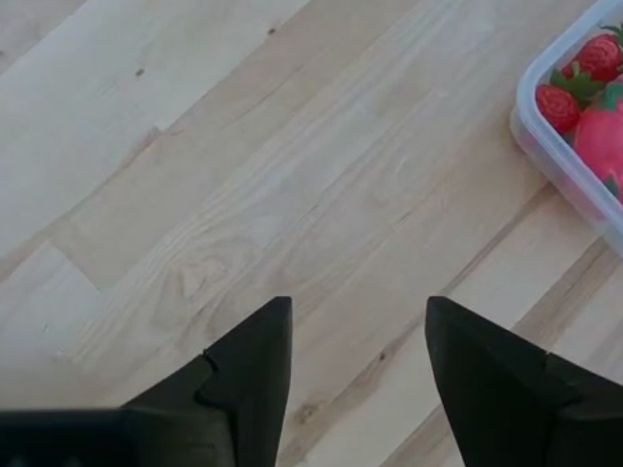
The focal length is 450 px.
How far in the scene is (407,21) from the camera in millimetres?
285

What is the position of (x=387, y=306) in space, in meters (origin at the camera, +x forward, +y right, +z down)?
(0.267, 0.046, 0.044)

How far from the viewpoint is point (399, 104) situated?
280mm

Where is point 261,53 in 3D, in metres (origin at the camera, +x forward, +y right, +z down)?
(0.280, -0.031, -0.112)

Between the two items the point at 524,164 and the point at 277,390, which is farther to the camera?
the point at 524,164

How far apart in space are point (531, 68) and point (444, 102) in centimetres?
6.0

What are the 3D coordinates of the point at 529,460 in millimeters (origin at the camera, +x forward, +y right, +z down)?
(62, 32, 33)

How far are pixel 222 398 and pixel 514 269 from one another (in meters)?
0.25

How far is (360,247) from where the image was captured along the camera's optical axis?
0.886ft

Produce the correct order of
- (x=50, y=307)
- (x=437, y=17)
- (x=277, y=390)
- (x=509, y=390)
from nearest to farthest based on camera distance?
1. (x=509, y=390)
2. (x=277, y=390)
3. (x=50, y=307)
4. (x=437, y=17)

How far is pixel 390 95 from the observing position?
0.918 feet

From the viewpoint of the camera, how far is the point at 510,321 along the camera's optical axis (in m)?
0.27

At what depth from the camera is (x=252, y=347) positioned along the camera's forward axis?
0.252 feet

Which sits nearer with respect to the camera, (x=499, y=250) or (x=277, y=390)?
(x=277, y=390)

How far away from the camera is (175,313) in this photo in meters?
0.26

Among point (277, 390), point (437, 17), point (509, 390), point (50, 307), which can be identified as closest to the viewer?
point (509, 390)

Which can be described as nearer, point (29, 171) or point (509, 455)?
point (509, 455)

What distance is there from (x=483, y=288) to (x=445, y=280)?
0.078ft

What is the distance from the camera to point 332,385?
26.1 centimetres

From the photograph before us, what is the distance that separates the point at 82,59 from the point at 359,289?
8.62 inches

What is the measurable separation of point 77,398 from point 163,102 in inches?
7.14

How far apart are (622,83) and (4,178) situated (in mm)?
355

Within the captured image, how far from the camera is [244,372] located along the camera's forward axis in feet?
0.22
